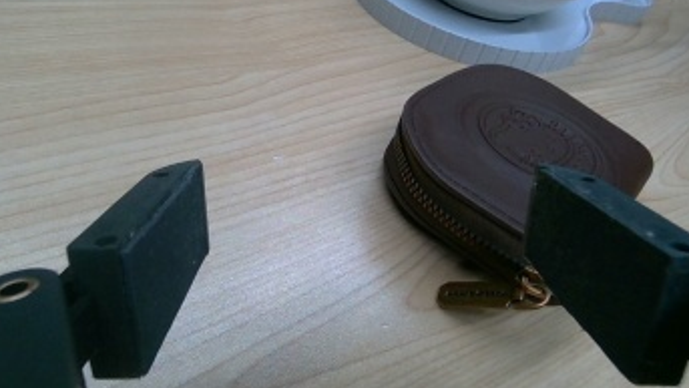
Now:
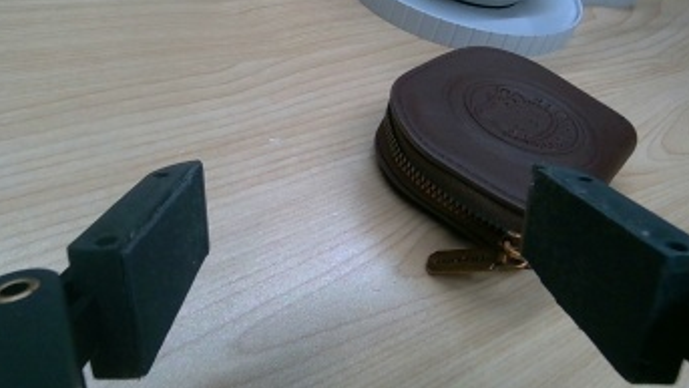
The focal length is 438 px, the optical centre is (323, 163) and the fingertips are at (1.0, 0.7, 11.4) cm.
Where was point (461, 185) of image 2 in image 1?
[475, 216]
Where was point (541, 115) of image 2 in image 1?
[557, 140]
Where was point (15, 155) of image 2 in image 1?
[4, 171]
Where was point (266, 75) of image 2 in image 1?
[270, 88]
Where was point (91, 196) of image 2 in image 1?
[84, 216]
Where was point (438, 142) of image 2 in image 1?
[452, 168]
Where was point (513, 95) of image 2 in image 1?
[527, 118]
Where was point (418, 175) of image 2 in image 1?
[431, 203]
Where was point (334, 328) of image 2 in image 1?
[341, 367]
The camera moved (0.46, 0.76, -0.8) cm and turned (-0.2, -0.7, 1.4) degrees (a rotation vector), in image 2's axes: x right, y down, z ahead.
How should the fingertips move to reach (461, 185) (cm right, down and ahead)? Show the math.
Same point in image 1: (475, 216)
Lens distortion: small
With the camera's turn undone = (475, 216) rotated by (0.2, 0.7, -1.4) degrees = (482, 211)
Shift in y = 211 - 185 = 26 px
Pixels from centre = 211 - 163 = 48 px
Depth = (focal length * move down - pixels from centre * move ahead) / shift = (438 * 0.76 - 48 * (-0.8)) / 26 = (332.88 - (-38.4)) / 26 = 371.28 / 26 = 14.3 cm
Right of the camera = (x - centre x) * depth / focal length = (461 - 323) * 14.3 / 438 = 4.5 cm
Down from the camera = (y - centre y) * depth / focal length = (185 - 163) * 14.3 / 438 = 0.7 cm
Offset = (right, down, depth) - fingertips = (4.5, 0.7, 14.3) - (1.0, 0.7, 11.4) = (3.5, 0.0, 2.9) cm
Between the fingers? no
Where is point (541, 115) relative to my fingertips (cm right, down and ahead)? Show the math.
Same point in image 1: (557, 140)
Lens distortion: small
With the camera's turn undone = (557, 140) rotated by (0.2, 0.7, -1.4) degrees = (563, 132)
Shift in x = 563 - 541 = 22 px
Pixels from centre = 563 - 323 = 240 px
Depth = (focal length * move right - pixels from centre * move ahead) / shift = (438 * 0.46 - 240 * (-0.8)) / 22 = (201.48 - (-192)) / 22 = 393.48 / 22 = 17.9 cm
Right of the camera = (x - centre x) * depth / focal length = (541 - 323) * 17.9 / 438 = 8.9 cm
Down from the camera = (y - centre y) * depth / focal length = (115 - 163) * 17.9 / 438 = -2.0 cm
Offset = (right, down, depth) - fingertips = (8.9, -2.0, 17.9) - (1.0, 0.7, 11.4) = (7.9, -2.7, 6.5) cm
Between the fingers? no
